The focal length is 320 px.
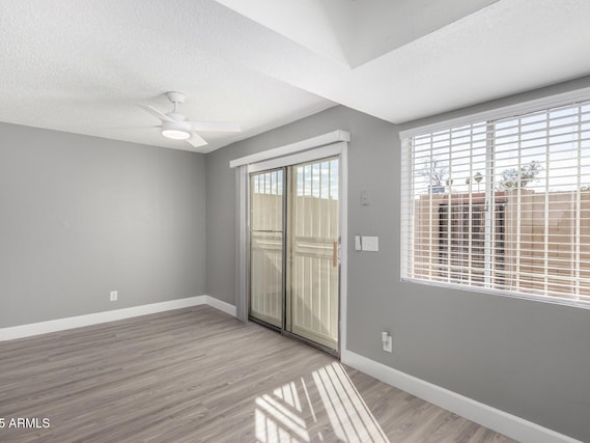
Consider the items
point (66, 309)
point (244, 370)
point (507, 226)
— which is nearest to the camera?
point (507, 226)

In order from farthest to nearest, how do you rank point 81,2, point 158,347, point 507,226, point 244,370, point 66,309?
point 66,309 > point 158,347 > point 244,370 > point 507,226 > point 81,2

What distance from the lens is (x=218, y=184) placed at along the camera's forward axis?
500cm

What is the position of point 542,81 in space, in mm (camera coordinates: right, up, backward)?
(1437, 811, -1798)

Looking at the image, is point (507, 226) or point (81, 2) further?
point (507, 226)

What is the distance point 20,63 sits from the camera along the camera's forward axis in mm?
2334

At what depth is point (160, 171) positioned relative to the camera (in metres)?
4.85

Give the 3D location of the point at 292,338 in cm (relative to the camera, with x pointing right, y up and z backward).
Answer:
(-2, -134, -367)

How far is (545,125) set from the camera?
1.88 metres

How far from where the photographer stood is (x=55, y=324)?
13.3ft

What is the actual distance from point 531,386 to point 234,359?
2417 millimetres

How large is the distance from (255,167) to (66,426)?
3043 millimetres

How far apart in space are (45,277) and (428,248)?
14.3 ft

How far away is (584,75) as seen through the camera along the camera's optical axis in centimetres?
172

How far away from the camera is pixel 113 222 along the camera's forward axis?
4.47 m

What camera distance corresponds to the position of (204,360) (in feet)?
10.3

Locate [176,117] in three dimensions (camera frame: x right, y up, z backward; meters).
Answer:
(-0.99, 0.87, -2.74)

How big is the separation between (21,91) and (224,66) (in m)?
1.94

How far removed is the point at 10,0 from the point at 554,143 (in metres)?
3.00

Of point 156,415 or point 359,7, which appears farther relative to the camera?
point 156,415

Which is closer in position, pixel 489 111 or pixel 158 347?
pixel 489 111

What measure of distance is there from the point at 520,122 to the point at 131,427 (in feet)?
10.5

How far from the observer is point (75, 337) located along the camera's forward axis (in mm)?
3818
